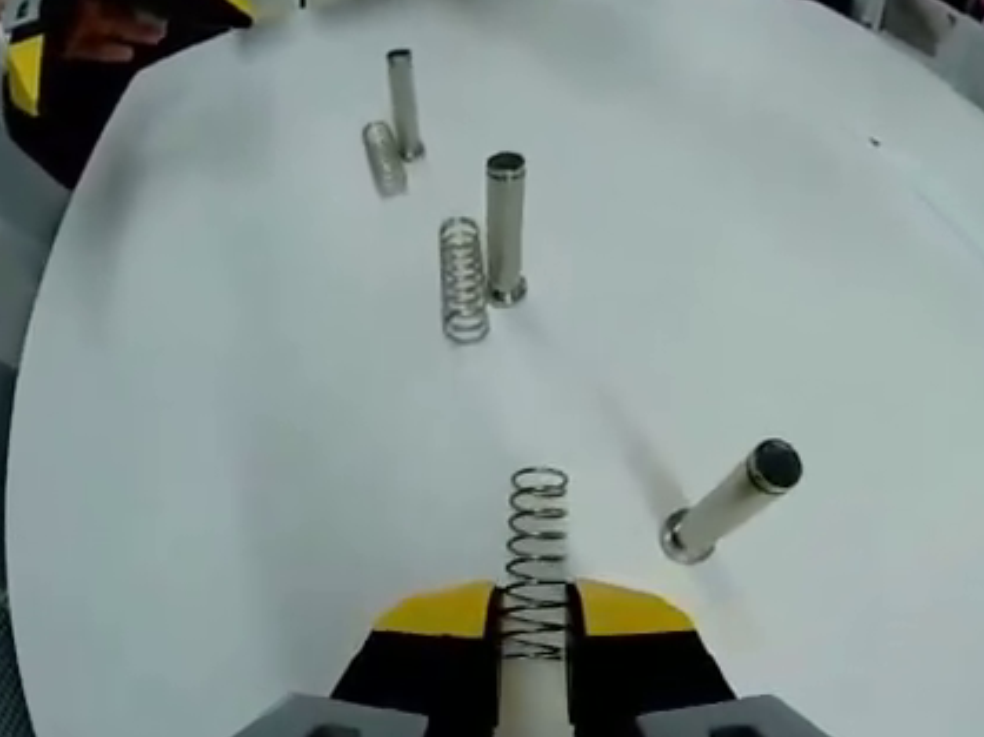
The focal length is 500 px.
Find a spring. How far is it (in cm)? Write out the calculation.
Position in the image: (535, 519)
Edges: (507, 562), (566, 563)
Size in the image = √((566 - 507)² + (563 - 562)²) = 59 px
Actual size ≈ 1.6 cm
Depth = focal length × actual size / size in the image = 500 × 1.6 / 59 = 13.6 cm
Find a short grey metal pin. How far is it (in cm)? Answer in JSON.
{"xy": [504, 166], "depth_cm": 14.1}
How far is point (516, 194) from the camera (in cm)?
14.8
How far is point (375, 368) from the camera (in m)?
0.167
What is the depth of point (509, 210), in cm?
15.4
